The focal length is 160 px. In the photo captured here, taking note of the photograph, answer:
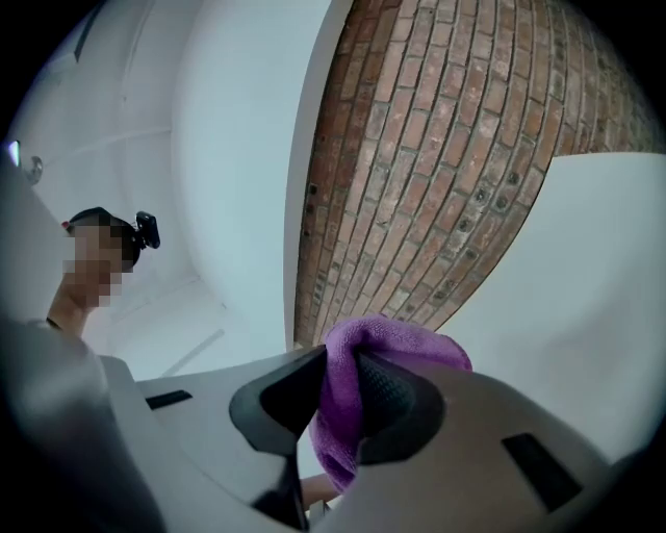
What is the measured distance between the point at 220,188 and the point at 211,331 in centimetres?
140.9

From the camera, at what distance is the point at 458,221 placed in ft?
1.226

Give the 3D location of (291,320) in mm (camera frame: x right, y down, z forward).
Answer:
(-297, 338, 981)

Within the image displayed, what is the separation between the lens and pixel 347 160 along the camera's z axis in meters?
0.457

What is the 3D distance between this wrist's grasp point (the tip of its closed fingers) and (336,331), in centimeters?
1.4

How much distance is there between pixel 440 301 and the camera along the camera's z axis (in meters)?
0.505

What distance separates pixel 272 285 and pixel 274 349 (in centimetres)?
85.7

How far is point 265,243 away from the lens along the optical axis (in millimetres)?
614

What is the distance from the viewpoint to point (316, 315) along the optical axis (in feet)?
3.089

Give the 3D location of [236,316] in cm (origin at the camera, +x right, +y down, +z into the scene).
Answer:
(-105.8, 50.9, 144.9)

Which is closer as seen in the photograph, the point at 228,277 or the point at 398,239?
the point at 398,239

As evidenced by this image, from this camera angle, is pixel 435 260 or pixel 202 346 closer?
pixel 435 260

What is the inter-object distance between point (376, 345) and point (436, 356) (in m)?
0.045

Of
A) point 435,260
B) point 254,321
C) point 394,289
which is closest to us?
point 435,260

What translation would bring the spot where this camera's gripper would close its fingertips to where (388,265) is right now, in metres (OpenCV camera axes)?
(0.196, -0.063, 0.450)

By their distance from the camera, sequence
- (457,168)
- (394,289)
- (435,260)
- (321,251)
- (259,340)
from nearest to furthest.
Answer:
(457,168) → (435,260) → (394,289) → (321,251) → (259,340)

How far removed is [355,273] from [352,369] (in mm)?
562

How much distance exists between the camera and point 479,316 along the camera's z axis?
1.135 feet

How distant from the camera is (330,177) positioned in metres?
0.512

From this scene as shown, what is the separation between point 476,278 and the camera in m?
0.405

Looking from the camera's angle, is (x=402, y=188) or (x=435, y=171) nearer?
(x=435, y=171)

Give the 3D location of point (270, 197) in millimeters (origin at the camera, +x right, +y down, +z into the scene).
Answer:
(-232, -249, 491)

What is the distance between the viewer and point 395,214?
0.463 metres

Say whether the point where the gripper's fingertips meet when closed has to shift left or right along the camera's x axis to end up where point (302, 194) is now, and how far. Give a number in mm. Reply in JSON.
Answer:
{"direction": "left", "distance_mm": 119}

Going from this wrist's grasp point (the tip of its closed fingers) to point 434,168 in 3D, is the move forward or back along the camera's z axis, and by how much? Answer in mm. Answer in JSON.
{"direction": "forward", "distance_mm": 240}

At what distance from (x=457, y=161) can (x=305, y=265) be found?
73.1 cm

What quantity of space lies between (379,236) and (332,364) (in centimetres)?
48.9
